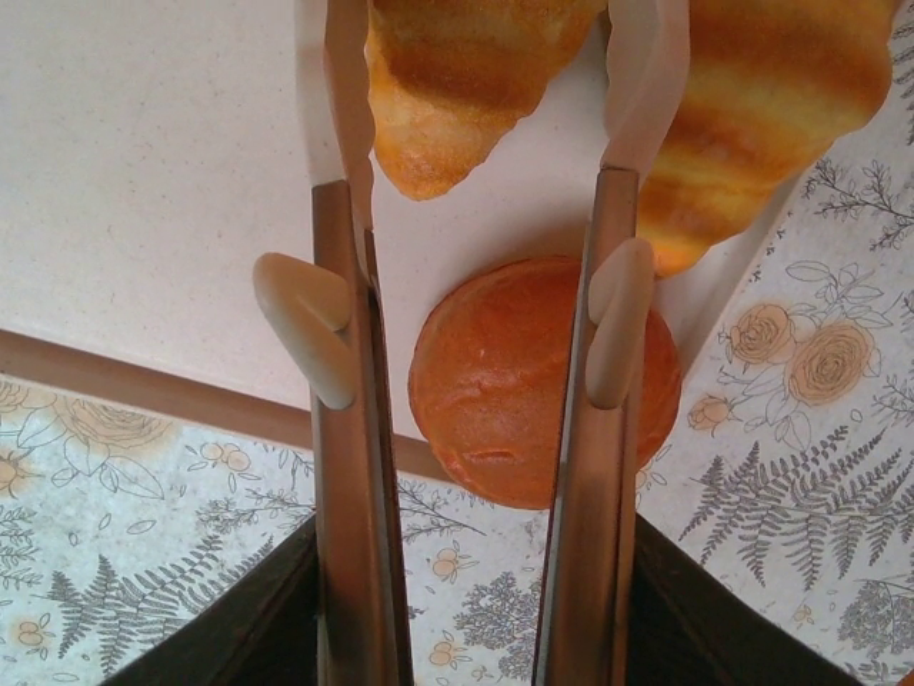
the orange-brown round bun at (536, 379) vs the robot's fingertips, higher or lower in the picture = higher
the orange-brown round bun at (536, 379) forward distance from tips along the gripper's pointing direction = 0.073 m
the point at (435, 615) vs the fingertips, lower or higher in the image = lower
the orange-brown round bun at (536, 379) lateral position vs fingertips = right by 0.021 m
